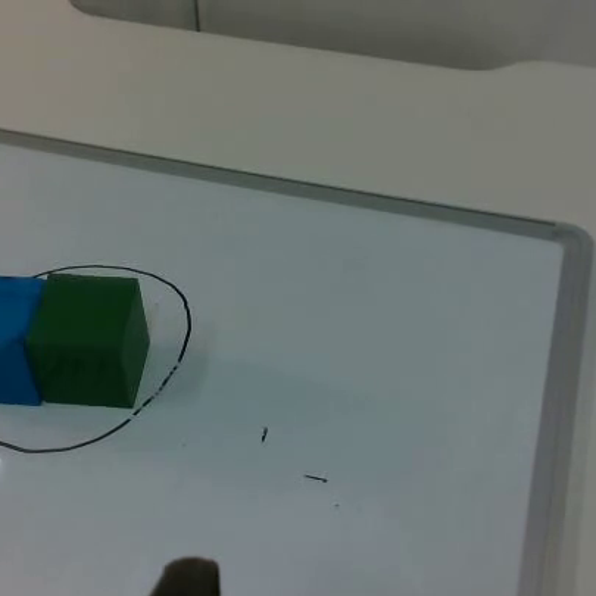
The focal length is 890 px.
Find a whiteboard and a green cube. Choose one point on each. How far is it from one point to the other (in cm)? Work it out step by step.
Whiteboard: at (384, 337), depth ≈ 49.9 cm
Green cube: at (87, 339), depth ≈ 43.5 cm
Difference across the image ≈ 15.4 cm
Depth difference = 49.9 − 43.5 = 6.4 cm
Total distance = √(difference across the image² + depth difference²) = √(15.4² + 6.4²) = 16.7 cm
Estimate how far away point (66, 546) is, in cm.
41.6
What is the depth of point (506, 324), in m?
0.50
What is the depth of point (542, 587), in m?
0.40
